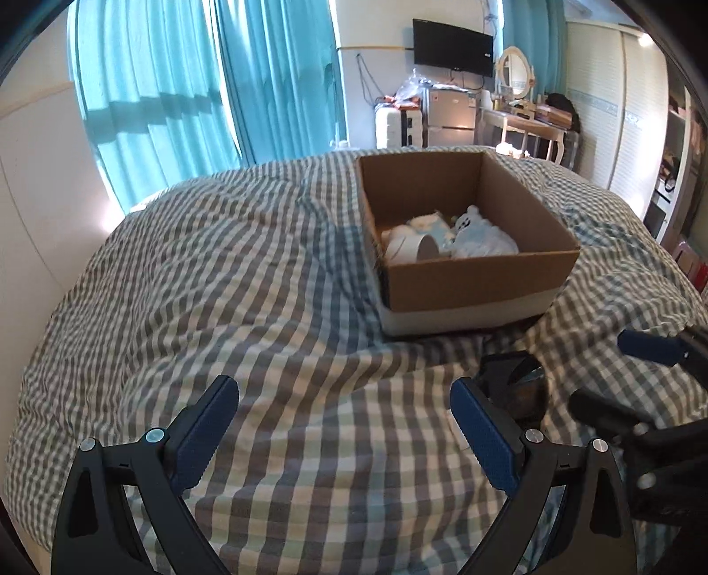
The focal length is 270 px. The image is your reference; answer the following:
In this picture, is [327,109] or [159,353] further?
[327,109]

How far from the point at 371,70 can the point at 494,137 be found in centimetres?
114.4

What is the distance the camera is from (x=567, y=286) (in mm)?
239

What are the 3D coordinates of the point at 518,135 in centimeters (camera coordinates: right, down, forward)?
(135.8, -129.8, 148.2)

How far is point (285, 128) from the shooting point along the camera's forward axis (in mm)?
1893

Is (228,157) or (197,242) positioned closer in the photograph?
(197,242)

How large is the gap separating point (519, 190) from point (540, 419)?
0.244 metres

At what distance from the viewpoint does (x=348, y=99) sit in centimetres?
171.8

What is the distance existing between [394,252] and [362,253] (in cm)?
11.2

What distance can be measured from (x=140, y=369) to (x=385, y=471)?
22.1 cm

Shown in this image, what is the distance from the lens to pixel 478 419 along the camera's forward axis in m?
0.082

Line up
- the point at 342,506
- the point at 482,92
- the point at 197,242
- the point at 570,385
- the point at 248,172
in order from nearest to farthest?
the point at 342,506 < the point at 570,385 < the point at 197,242 < the point at 248,172 < the point at 482,92

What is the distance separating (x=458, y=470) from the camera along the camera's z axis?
143 mm

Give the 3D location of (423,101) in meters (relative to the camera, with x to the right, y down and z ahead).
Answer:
(0.578, -1.441, 1.496)

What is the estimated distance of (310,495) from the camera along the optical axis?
10.9 cm

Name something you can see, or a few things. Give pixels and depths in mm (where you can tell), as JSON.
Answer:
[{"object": "white tape roll", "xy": [410, 247], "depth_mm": 224}, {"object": "open cardboard box", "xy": [482, 276], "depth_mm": 185}, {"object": "wall TV", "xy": [450, 47]}, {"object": "checked bedspread", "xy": [264, 287], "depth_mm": 251}]

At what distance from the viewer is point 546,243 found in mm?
216

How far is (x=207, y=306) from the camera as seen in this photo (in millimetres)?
211
